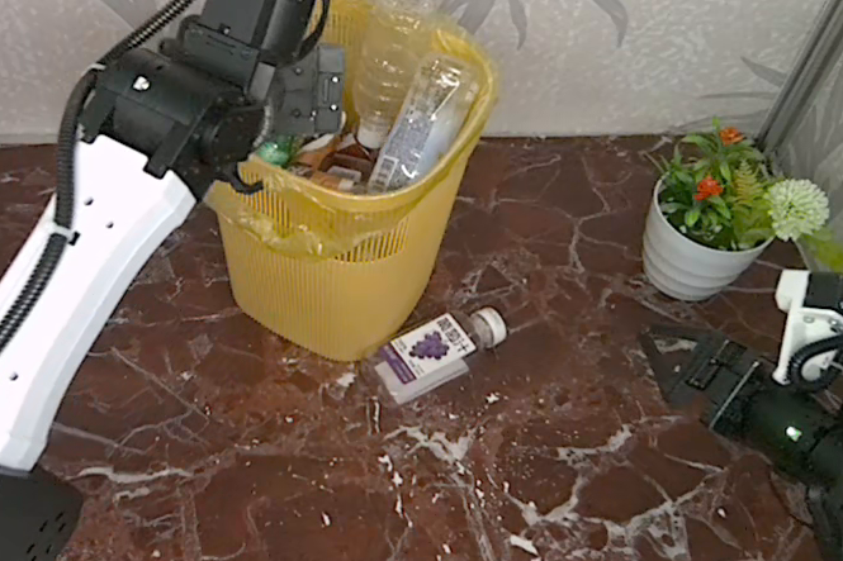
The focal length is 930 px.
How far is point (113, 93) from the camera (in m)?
0.529
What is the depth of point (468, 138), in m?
0.829
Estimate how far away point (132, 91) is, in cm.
52.5
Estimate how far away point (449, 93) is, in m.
0.853
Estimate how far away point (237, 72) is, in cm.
56.0
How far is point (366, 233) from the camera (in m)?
0.819
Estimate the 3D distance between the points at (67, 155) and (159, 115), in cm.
5.4
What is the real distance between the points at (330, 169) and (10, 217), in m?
0.444
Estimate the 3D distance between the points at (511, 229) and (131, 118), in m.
0.718
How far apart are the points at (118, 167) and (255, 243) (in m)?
0.367
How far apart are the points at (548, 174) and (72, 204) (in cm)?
83.3
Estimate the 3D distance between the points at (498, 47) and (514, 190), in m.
0.180
